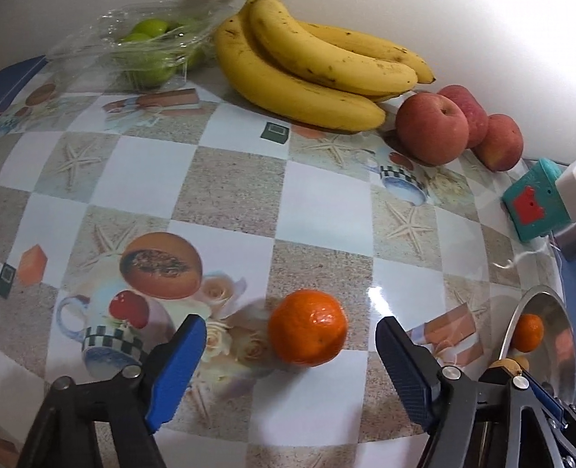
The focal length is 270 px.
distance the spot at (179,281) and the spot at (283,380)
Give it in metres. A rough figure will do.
about 0.08 m

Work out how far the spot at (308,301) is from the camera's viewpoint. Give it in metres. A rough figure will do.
about 0.12 m

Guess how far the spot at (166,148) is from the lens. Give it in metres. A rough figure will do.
about 0.18 m

